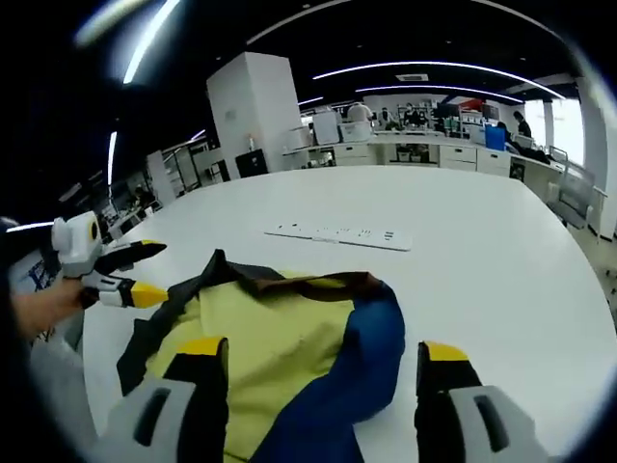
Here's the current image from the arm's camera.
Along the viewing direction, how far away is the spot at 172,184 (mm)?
About 4584 mm.
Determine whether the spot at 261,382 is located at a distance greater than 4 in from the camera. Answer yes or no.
Yes.
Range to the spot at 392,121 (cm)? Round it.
About 389 cm.
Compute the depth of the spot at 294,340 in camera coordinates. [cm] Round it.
About 17 cm.
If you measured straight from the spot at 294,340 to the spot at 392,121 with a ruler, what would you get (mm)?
About 5103 mm.
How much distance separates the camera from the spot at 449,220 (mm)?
About 348 mm.
